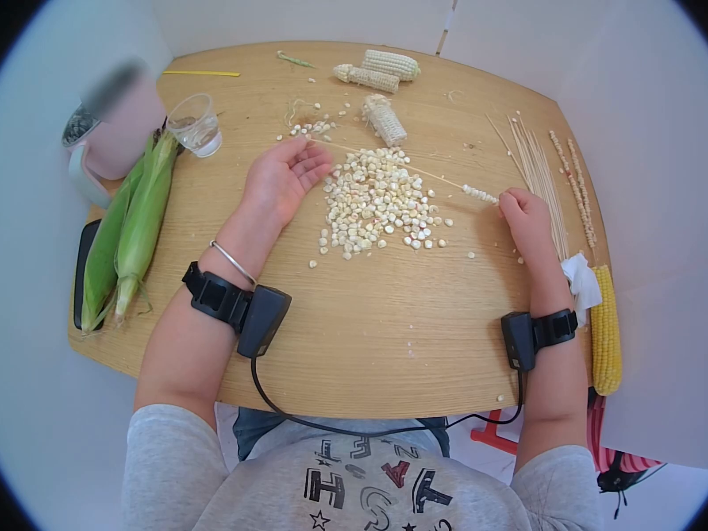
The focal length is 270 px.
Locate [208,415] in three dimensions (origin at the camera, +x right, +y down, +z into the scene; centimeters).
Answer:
(-14.6, 14.8, 21.4)

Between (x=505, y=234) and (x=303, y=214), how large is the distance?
262 mm

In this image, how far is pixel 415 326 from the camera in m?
0.287

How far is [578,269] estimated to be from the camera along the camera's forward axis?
1.006 ft

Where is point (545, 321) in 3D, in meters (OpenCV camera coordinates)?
(0.220, 0.063, 0.254)

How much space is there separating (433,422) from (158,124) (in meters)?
0.649

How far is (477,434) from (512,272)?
866mm

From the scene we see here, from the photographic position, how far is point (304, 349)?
27.5cm

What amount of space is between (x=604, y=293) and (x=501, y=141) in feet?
0.962

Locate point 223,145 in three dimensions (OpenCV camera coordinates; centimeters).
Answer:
(-18.9, -17.3, 33.4)

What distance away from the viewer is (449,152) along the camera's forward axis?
0.352 metres

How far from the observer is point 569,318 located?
23.6 centimetres

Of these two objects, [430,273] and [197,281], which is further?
[430,273]

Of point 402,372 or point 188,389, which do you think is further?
point 402,372

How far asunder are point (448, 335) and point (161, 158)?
0.430m

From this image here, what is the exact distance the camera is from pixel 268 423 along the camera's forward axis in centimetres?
36.4

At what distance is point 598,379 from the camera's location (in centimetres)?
25.5

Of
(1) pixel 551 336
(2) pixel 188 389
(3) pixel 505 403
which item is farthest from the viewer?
(3) pixel 505 403

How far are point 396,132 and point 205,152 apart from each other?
26.4 cm

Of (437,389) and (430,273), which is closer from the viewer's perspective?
(437,389)

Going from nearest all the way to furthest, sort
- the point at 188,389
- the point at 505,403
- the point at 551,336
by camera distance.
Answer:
1. the point at 188,389
2. the point at 551,336
3. the point at 505,403

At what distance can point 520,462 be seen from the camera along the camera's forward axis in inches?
8.32

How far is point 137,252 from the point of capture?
0.800ft
